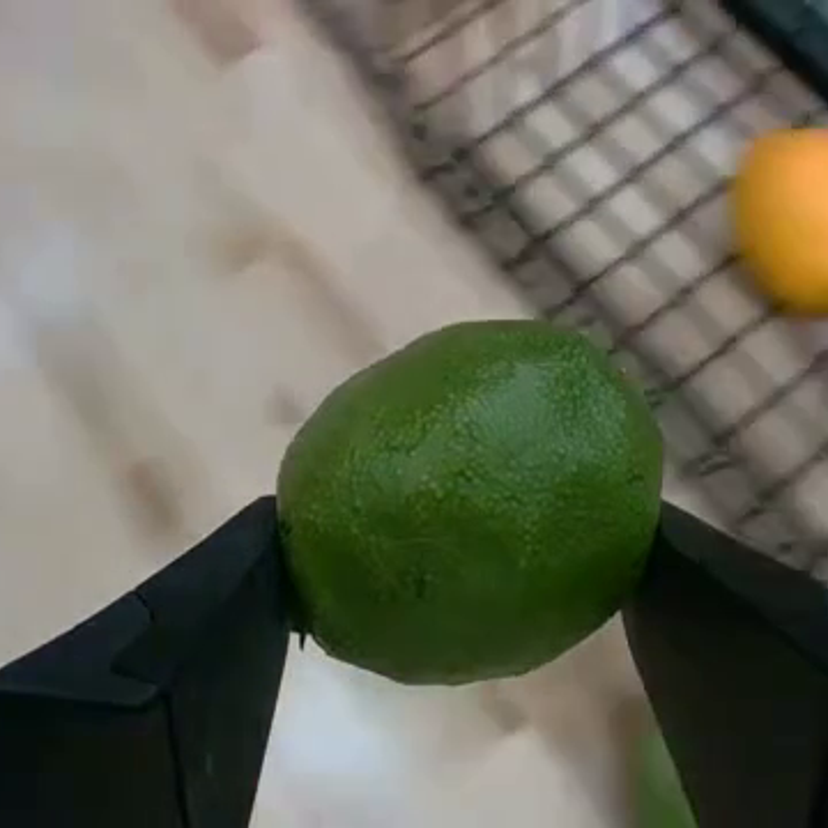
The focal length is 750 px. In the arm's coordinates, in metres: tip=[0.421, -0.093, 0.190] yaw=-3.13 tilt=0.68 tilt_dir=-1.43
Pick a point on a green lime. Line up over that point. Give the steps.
Green lime: at (472, 500)
Going straight down, the gripper lands at: (471, 534)
Gap right in the picture ~ 0.000 m
Gap up in the picture ~ 0.000 m
Picture right, in the arm's axes = (cos(yaw), sin(yaw)) = (cos(-3.13), sin(-3.13)) = (-1.000, -0.012)
Picture up, in the arm's axes = (-sin(yaw), cos(yaw)) = (0.012, -1.000)
Move = gap right * picture right + gap up * picture up = 0.000 * (-1.000, -0.012) + 0.000 * (0.012, -1.000) = (0.000, 0.000) m
Goal = tip + move = (0.421, -0.093) + (0.000, 0.000) = (0.421, -0.093) m
Length of the move = sqrt(0.000**2 + 0.000**2) = 0.000 m
Lined up before moving (within 0.02 m)? 0.000 < 0.02, so yes
